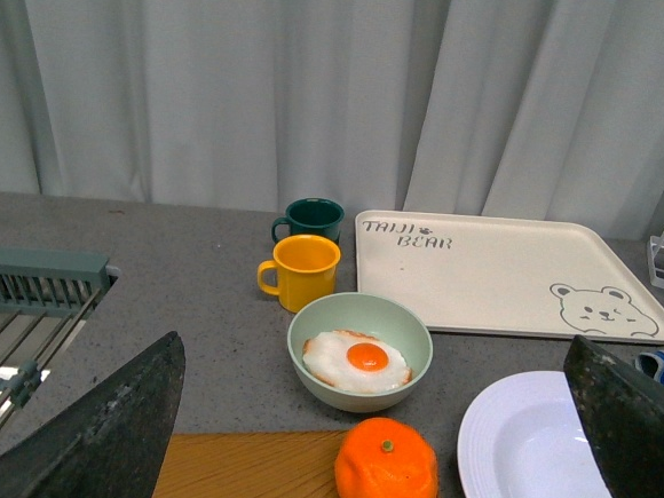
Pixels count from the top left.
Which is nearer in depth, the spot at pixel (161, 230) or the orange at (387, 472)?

the orange at (387, 472)

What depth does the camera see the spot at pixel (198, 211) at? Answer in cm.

74.0 cm

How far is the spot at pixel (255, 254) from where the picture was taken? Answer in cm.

63.7 cm

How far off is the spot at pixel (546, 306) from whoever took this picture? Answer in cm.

56.8 cm

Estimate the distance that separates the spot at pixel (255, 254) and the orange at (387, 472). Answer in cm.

39.5 cm

